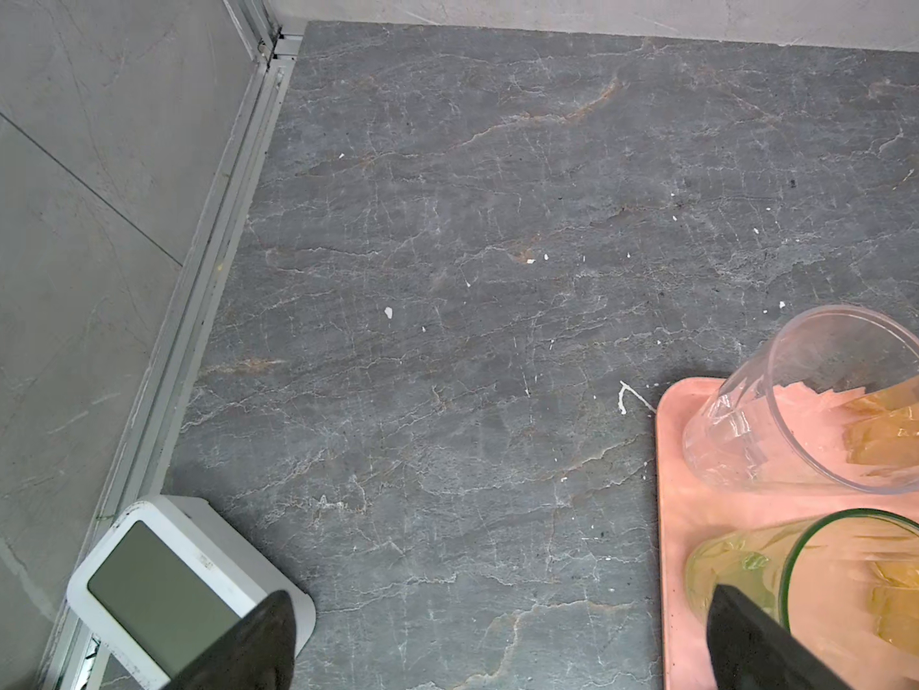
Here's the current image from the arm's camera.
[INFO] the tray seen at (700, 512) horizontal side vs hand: right
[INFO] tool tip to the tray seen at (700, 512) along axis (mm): 175
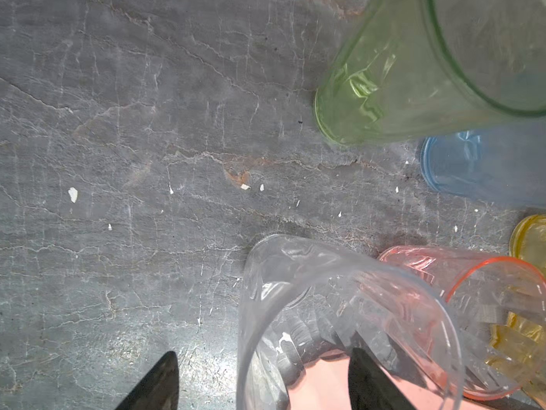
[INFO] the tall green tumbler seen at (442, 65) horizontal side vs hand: right
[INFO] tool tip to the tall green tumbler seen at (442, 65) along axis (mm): 35
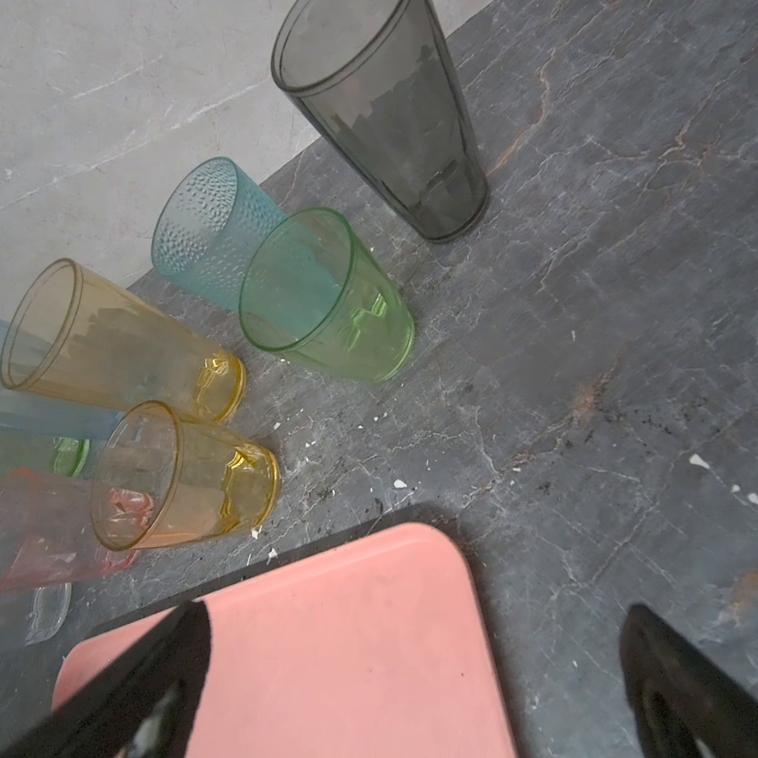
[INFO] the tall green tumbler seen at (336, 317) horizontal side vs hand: left
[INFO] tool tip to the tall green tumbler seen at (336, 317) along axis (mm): 145
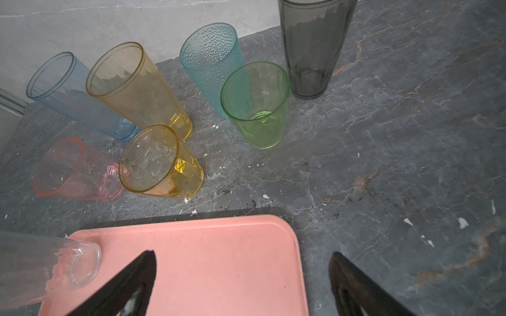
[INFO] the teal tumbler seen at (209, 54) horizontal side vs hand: left
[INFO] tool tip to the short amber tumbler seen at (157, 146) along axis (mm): 167
